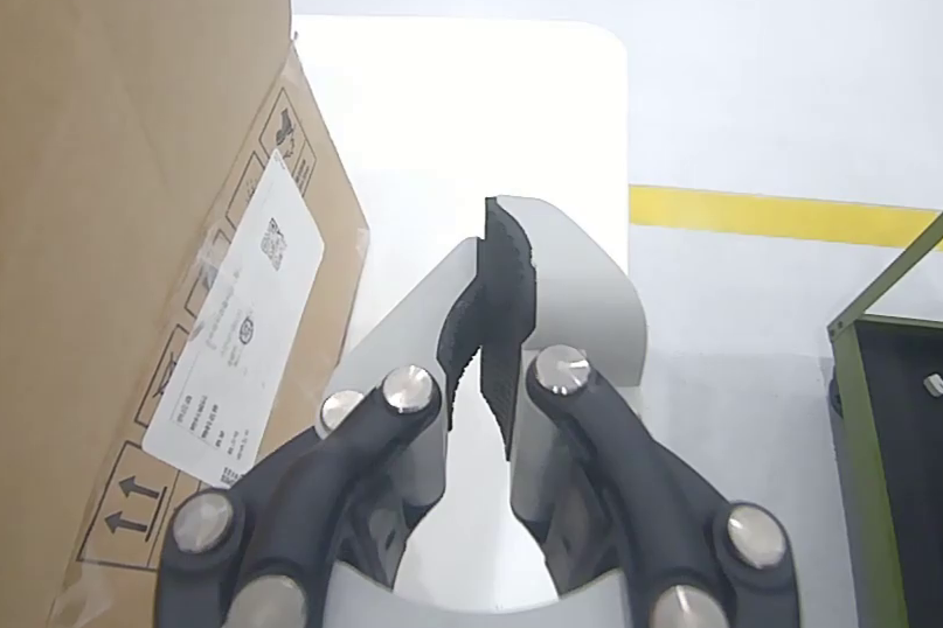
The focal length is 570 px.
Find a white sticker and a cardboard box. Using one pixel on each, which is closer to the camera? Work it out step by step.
White sticker: pixel (208, 423), depth: about 21.1 cm
Cardboard box: pixel (47, 89), depth: about 9.9 cm
Comparison: 9.9 < 21.1
Closer to the camera: cardboard box
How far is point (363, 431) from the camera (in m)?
0.083
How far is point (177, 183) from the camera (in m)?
0.162
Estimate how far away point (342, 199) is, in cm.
33.1
